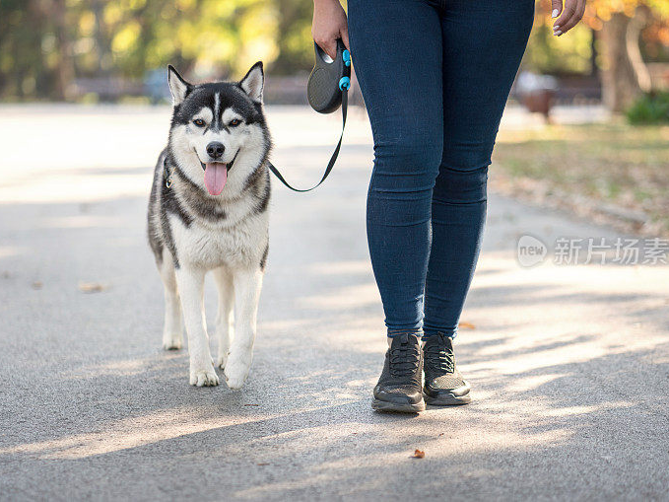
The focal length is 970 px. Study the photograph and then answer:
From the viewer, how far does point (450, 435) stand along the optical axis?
3243mm

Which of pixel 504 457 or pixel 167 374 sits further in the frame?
pixel 167 374

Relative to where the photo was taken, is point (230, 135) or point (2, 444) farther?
point (230, 135)

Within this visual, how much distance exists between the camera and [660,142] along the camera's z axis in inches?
663

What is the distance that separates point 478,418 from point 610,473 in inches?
25.3

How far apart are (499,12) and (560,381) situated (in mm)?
1544

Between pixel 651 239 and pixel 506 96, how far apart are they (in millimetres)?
4650

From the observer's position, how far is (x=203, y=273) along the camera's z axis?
3959mm

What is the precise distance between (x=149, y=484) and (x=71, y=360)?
1.72 meters

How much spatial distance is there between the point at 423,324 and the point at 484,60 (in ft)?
3.36

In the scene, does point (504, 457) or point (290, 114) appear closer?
point (504, 457)

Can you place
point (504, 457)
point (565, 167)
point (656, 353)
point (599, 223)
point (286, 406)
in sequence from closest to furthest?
point (504, 457) < point (286, 406) < point (656, 353) < point (599, 223) < point (565, 167)

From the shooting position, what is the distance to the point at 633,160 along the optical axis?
13959 mm

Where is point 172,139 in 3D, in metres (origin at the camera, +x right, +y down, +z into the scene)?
(-0.67, -0.46, 3.98)

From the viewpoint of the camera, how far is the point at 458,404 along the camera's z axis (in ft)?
11.8

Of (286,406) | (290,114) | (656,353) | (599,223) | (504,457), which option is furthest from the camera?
(290,114)

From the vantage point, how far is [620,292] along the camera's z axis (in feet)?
19.4

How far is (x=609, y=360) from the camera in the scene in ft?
14.2

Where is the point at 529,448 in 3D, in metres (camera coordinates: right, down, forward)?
(0.63, 0.64, 3.13)

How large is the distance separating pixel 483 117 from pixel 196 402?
1514 millimetres

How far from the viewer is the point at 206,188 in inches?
153

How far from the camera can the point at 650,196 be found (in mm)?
9999

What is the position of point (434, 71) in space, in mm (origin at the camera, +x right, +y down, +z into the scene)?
(346, -617, 3318)
